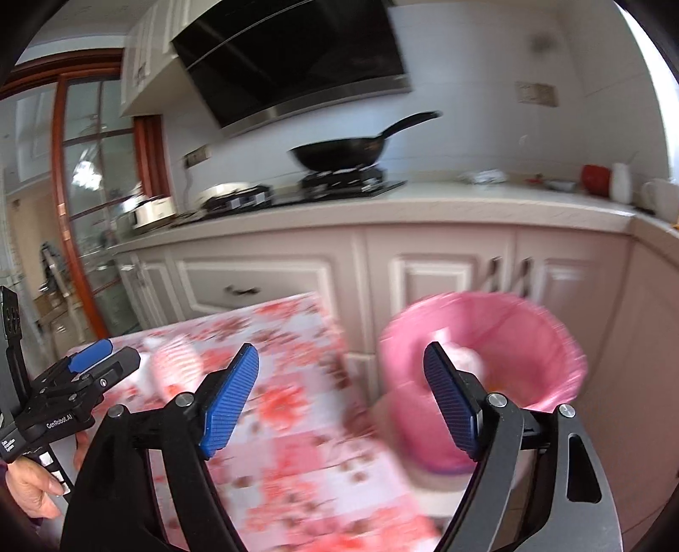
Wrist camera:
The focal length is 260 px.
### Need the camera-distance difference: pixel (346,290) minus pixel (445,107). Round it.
-7 inches

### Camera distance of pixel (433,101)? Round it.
30 inches

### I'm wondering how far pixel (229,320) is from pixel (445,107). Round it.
39 inches

